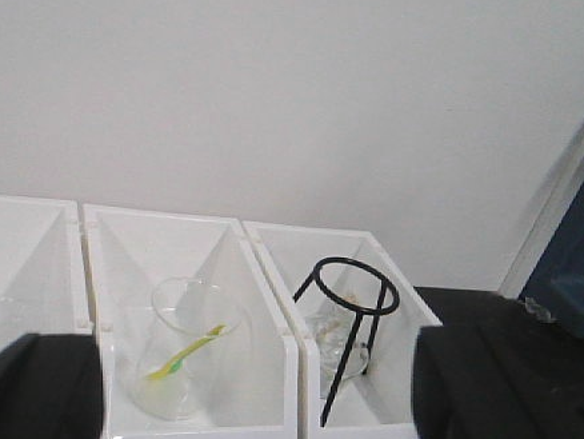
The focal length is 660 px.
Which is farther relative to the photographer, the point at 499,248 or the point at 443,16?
the point at 499,248

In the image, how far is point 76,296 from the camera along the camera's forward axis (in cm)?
49.0

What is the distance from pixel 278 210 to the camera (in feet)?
2.484

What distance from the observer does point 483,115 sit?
0.781 metres

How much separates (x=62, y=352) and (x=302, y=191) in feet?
2.152

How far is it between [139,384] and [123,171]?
0.220m

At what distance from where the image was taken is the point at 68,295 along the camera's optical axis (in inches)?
19.55

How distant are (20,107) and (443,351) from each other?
1.886 feet

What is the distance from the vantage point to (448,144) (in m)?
0.788

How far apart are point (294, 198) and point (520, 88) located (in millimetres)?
291

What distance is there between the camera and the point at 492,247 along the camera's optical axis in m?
0.908

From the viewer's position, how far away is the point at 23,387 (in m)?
0.093

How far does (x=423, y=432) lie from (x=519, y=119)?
0.750 metres

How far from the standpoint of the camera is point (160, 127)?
2.144 feet

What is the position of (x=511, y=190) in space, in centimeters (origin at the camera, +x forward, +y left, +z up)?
(86.2, -28.0, 3.8)

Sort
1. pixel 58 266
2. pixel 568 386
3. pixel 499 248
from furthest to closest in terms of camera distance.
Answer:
1. pixel 499 248
2. pixel 568 386
3. pixel 58 266

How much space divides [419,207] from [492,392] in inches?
28.98

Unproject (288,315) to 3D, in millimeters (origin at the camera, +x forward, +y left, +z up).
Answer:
(554, 3, -81)

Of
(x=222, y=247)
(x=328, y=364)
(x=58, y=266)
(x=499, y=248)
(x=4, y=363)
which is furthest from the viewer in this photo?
(x=499, y=248)

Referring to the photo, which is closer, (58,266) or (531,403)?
(531,403)

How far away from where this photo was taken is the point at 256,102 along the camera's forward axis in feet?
2.211

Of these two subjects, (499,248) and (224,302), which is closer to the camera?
(224,302)

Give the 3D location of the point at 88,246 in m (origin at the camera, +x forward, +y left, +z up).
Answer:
(0.552, 0.173, -0.023)
